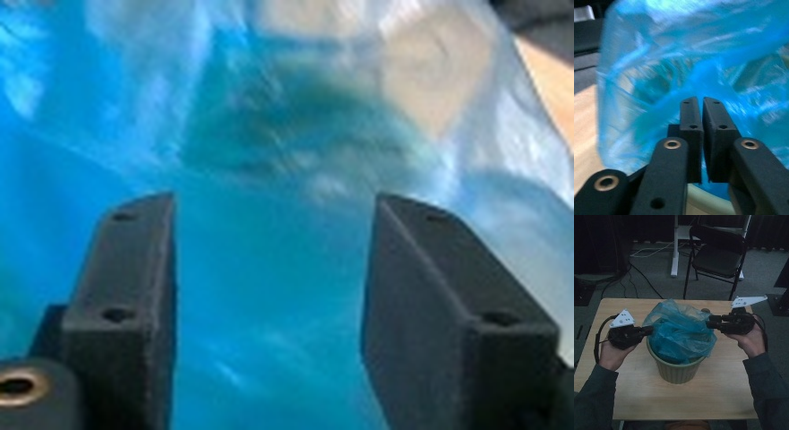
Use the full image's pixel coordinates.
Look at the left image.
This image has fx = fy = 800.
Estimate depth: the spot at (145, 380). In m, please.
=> 0.072 metres or so.
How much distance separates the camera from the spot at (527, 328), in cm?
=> Estimated at 7.5 centimetres.
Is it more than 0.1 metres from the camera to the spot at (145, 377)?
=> no
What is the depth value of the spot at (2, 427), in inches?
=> 2.4 inches, roughly.
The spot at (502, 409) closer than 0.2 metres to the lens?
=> yes
